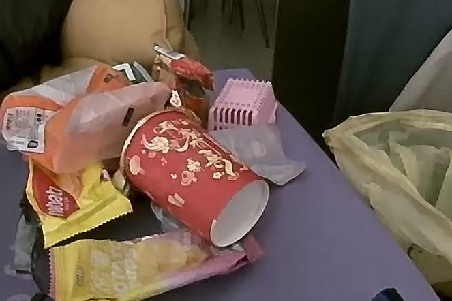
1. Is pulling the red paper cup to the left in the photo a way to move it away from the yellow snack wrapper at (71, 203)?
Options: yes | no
no
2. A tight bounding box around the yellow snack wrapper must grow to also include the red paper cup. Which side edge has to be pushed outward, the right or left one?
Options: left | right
right
